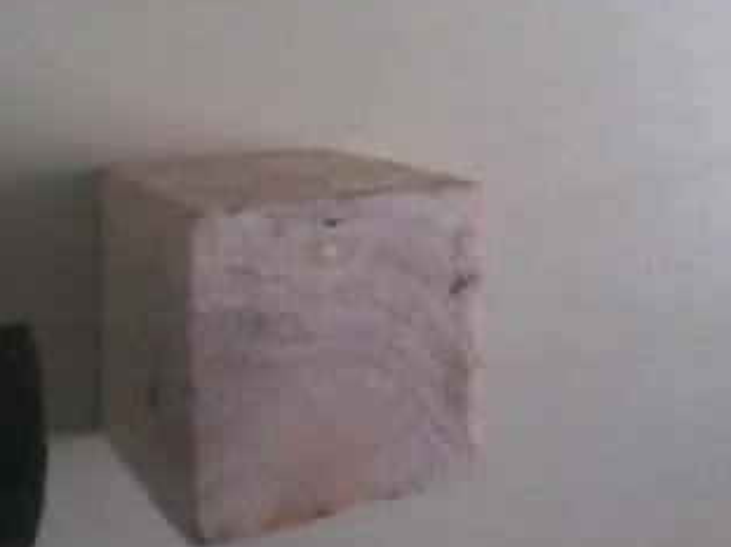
Edge to edge, the tiny pale wooden cube spans 52 mm.
The depth at the tiny pale wooden cube is 137 mm.
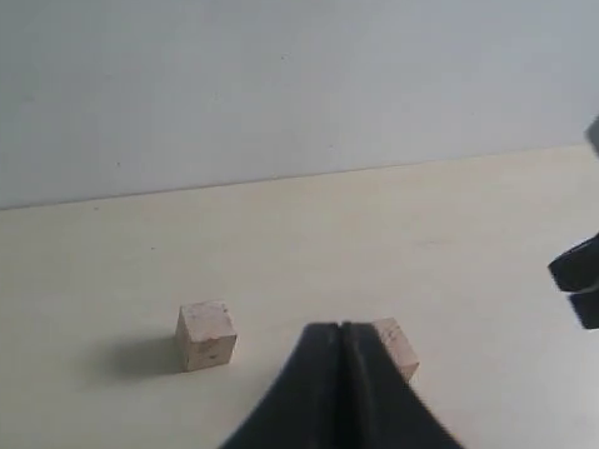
The depth at the tiny wood cube at (393, 333) is 547 mm.
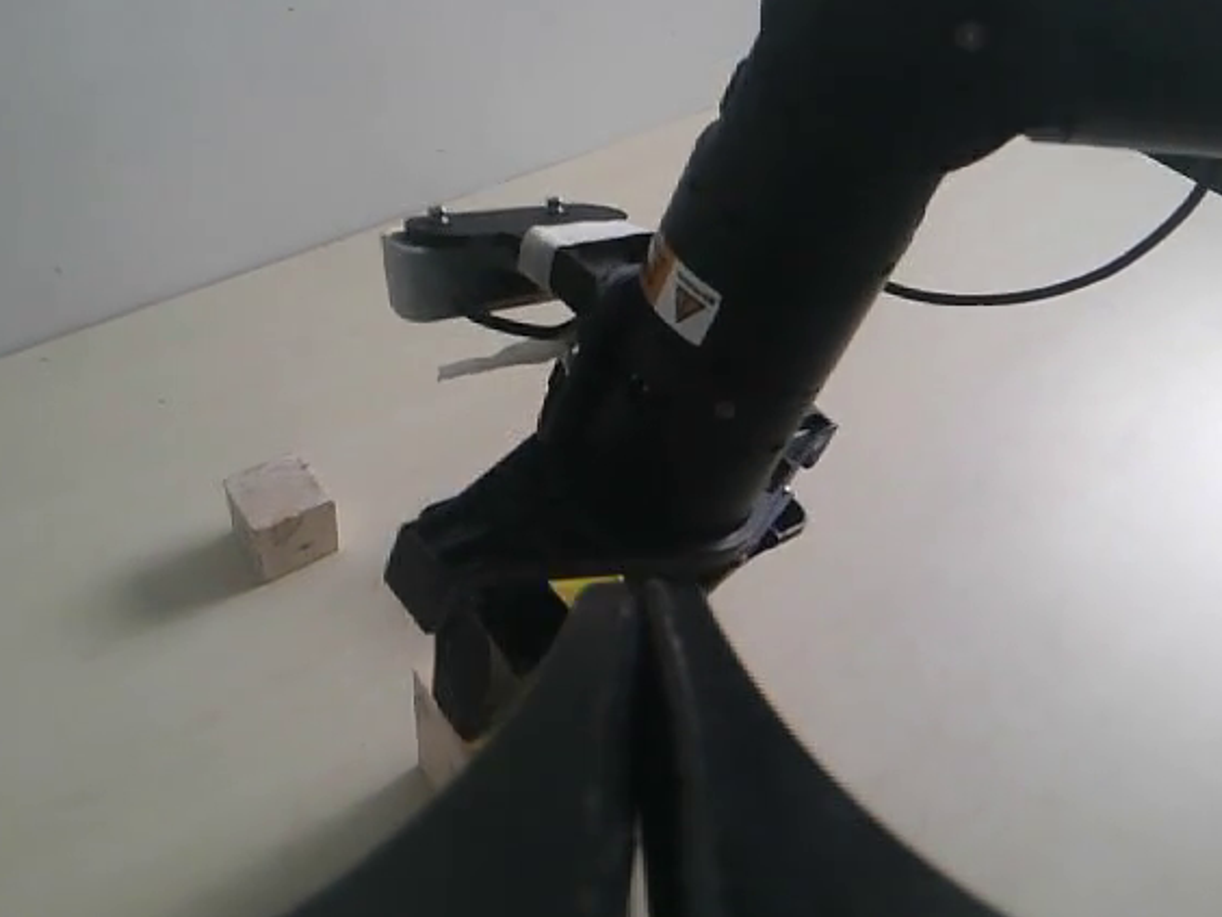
The depth at the tiny pale wooden cube at (280, 504) is 510 mm.
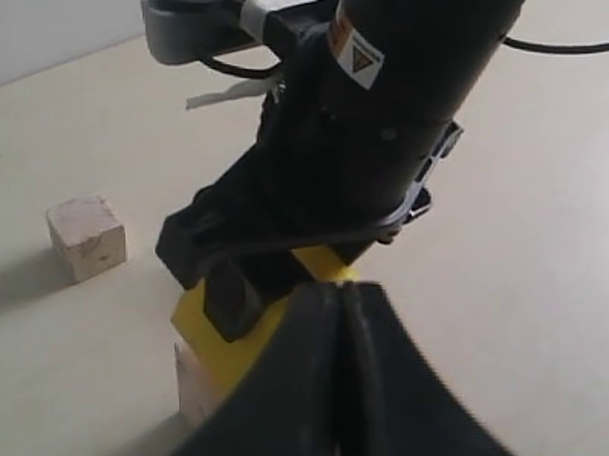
The depth at the tiny pale wooden cube at (87, 233) is 507 mm.
